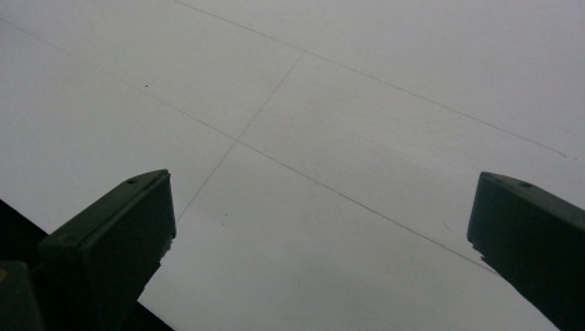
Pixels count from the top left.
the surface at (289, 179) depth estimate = 19.0 centimeters
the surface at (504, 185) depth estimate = 8.2 centimeters
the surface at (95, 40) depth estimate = 25.0 centimeters
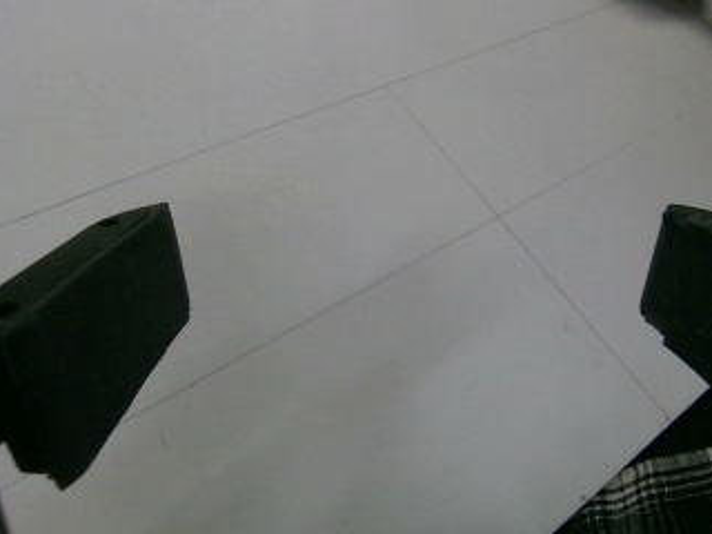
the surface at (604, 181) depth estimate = 23.7 centimeters
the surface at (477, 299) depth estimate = 19.9 centimeters
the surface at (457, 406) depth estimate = 17.7 centimeters
